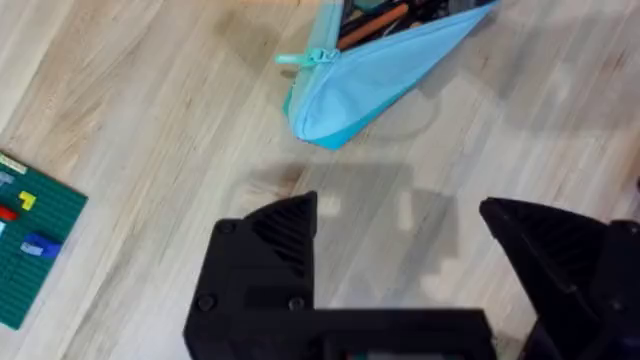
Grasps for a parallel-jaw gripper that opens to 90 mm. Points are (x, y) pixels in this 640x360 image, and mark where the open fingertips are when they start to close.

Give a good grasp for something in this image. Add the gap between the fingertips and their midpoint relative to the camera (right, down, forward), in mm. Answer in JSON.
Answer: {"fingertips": [[29, 260], [48, 228]], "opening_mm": 39, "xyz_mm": [-294, 64, 386]}

